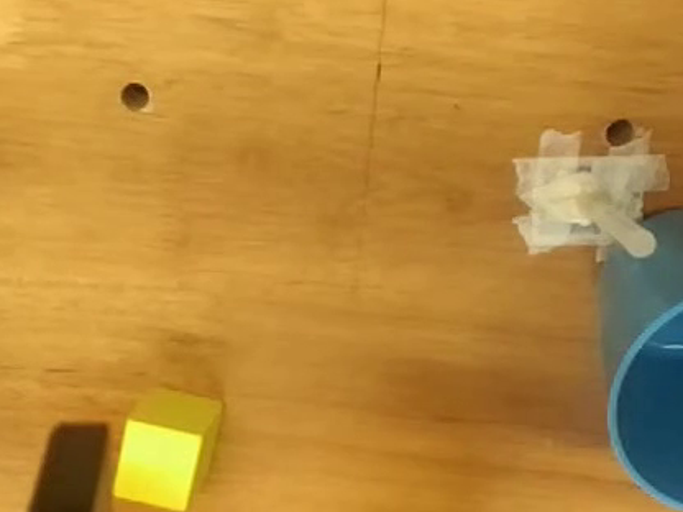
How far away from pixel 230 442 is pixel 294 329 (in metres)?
0.055

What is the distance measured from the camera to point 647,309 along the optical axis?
1.152ft

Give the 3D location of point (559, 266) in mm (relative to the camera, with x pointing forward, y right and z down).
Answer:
(427, 74, 4)

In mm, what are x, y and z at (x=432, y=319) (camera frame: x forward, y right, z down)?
(435, 32, 23)

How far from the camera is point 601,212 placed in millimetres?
415

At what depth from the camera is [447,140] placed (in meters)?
0.409

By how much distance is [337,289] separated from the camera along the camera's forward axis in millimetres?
432

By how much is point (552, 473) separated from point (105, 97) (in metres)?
0.215

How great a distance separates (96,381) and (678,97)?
226mm

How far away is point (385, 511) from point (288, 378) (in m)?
0.069

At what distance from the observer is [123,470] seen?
0.430 meters

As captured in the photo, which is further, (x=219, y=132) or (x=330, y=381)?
(x=330, y=381)

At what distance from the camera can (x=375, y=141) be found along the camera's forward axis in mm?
409

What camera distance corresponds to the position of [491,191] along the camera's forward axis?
416mm

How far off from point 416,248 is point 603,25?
0.094 metres

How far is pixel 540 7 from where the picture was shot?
392 mm

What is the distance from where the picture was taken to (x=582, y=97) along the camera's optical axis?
40.3 centimetres

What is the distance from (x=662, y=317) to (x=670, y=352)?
99 millimetres

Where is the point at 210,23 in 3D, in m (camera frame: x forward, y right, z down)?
(0.395, -0.043, -0.075)
